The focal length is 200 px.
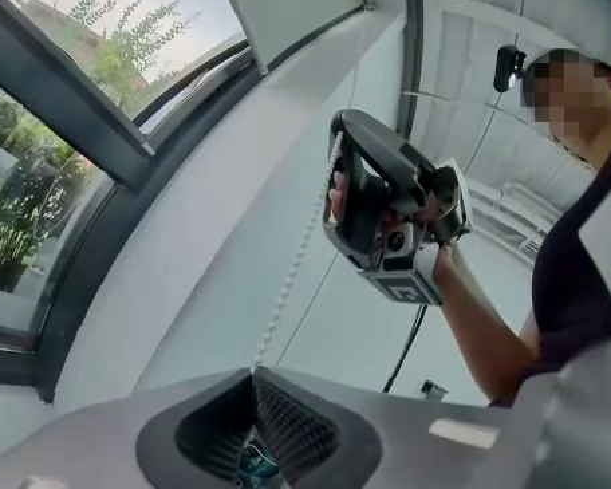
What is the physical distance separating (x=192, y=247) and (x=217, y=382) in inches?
9.46

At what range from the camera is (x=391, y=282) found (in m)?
0.193

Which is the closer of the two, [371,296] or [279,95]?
[279,95]

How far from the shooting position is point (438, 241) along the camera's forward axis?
0.180 m

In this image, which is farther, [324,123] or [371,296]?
[371,296]

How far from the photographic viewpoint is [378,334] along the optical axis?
150.4 cm

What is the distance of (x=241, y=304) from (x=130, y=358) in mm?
221

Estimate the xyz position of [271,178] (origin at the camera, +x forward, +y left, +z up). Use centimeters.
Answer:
(30.5, 4.9, 10.2)

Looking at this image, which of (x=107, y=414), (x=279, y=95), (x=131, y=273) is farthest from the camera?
(x=279, y=95)

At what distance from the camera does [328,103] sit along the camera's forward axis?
1.236 ft

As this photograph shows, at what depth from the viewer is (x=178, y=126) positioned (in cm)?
36.5

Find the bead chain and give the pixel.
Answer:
[284,294]

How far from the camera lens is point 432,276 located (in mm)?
166

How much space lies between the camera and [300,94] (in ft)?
1.312

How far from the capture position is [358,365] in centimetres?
141.6

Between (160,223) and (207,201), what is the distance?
0.341 feet

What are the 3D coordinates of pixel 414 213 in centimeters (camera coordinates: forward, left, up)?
(19.7, -10.6, 3.1)

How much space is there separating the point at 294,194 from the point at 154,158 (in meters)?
0.302
